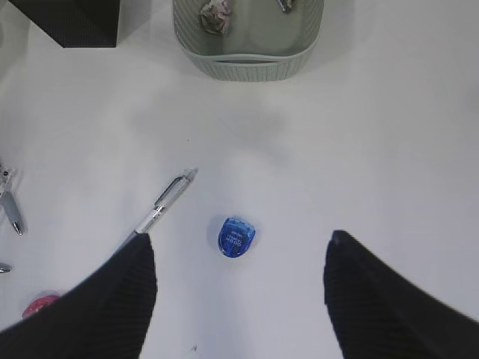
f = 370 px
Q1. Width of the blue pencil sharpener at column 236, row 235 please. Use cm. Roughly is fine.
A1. Looks like 4 cm.

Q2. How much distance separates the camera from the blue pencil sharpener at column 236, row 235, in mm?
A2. Around 401 mm.

